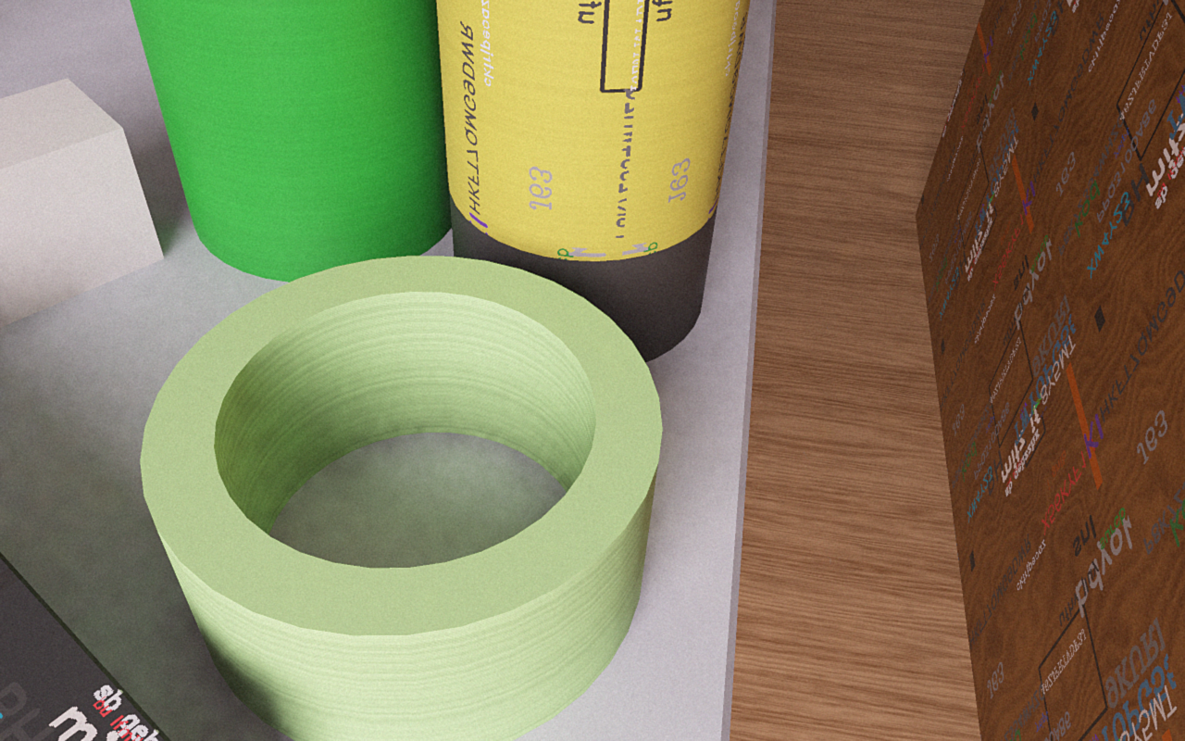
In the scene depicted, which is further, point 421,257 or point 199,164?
point 199,164

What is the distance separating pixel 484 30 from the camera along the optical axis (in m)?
0.221

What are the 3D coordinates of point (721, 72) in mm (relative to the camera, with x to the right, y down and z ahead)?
(30, -70, 235)

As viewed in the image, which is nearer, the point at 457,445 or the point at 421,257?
the point at 421,257

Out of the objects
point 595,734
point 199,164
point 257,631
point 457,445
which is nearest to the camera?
point 257,631

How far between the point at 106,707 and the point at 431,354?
0.351 feet

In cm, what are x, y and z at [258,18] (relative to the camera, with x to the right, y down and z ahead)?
(-8.2, -8.7, 24.7)

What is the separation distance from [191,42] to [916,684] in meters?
0.823

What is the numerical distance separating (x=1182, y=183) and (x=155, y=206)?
0.602m

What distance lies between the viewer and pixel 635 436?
20.2 centimetres

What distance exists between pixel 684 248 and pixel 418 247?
93mm

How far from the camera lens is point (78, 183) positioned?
0.279 metres

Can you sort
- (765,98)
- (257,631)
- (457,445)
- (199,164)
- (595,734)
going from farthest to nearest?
(765,98) → (199,164) → (457,445) → (595,734) → (257,631)

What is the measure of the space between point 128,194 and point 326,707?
17.6cm

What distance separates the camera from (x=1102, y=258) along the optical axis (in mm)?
742

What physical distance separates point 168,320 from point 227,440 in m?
0.101

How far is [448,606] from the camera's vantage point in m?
0.172

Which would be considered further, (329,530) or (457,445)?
(457,445)

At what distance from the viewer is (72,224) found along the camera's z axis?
28.4 cm

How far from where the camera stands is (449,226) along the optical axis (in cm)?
32.7

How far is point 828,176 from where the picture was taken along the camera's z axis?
1466 mm

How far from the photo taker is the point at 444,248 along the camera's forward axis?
321mm

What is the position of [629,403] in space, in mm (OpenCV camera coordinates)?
(8, 7, 208)
